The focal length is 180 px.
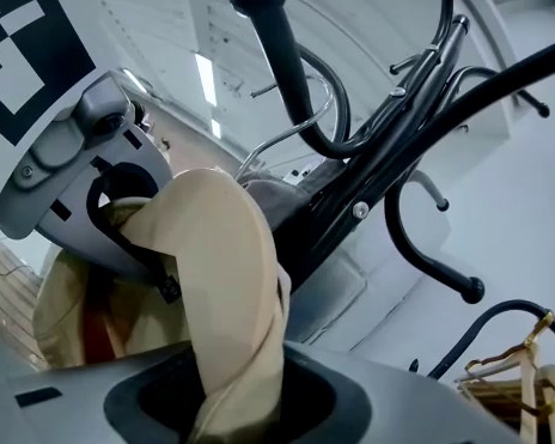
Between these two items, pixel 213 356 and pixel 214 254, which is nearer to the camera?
pixel 213 356

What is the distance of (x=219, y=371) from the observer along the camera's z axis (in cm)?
5.9

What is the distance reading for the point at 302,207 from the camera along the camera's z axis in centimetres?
12.0

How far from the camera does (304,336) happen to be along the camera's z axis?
1.593 feet

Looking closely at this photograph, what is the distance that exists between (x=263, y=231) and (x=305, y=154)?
9.623 ft

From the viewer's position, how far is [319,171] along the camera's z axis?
0.132 meters

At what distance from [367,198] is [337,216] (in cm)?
2.3

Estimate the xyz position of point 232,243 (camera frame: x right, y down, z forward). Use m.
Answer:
(-0.022, 0.010, 0.085)

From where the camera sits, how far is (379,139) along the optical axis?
0.367ft

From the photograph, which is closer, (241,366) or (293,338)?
(241,366)

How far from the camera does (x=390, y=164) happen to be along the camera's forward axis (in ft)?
0.360

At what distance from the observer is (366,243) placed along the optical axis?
1.537 ft

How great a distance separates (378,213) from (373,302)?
10.31 inches

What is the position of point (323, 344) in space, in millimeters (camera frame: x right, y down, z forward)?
(161, 378, 499)

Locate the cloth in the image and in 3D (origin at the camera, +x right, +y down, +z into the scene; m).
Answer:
(224, 287), at (-0.024, 0.030, 0.077)

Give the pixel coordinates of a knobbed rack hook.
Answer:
[266, 13]

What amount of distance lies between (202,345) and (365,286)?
0.512m

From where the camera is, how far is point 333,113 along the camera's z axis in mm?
1828

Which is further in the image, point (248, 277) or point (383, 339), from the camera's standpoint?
point (383, 339)
